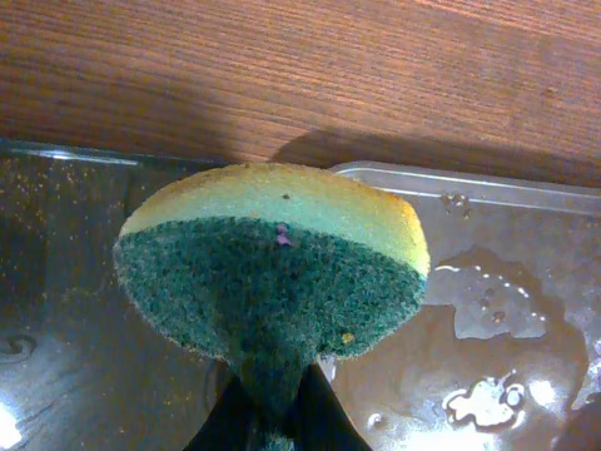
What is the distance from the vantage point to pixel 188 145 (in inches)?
8.75

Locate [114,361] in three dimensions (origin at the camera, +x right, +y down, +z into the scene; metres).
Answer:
(-0.111, 0.081, 0.236)

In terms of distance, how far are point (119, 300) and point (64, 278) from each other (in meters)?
0.033

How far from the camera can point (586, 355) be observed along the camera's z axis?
0.274 meters

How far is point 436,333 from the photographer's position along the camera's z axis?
0.258 metres

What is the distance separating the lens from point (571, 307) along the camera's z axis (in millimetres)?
266

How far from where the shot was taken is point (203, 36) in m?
0.214

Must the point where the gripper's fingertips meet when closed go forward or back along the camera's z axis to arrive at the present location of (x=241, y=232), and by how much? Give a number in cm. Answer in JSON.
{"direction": "back", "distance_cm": 2.3}

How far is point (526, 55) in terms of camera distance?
0.235 metres

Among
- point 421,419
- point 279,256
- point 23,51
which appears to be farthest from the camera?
point 421,419

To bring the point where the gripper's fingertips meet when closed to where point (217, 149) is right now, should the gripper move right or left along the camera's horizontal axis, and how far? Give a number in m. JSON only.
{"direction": "left", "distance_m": 0.041}

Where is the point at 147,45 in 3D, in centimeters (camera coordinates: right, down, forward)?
(-8.2, -9.5, 21.1)

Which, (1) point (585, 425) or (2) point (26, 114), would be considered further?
(1) point (585, 425)

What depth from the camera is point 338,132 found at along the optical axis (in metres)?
0.230

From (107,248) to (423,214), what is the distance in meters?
0.184

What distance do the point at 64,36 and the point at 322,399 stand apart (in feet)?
0.745

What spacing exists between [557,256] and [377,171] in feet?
0.434

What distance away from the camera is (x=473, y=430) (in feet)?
0.896

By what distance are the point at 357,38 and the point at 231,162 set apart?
9.7 centimetres

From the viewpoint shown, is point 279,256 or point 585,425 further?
point 585,425

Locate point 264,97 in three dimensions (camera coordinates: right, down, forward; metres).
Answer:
(-0.020, -0.070, 0.223)

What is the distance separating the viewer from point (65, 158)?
0.214 m

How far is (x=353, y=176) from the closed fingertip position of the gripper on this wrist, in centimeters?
14.7

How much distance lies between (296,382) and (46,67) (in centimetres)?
21.8

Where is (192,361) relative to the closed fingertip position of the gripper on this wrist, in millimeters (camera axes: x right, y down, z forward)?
(-60, 48, 146)

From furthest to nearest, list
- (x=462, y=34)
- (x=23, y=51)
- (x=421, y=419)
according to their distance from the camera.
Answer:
(x=421, y=419) > (x=462, y=34) > (x=23, y=51)

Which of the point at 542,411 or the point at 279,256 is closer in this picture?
the point at 279,256
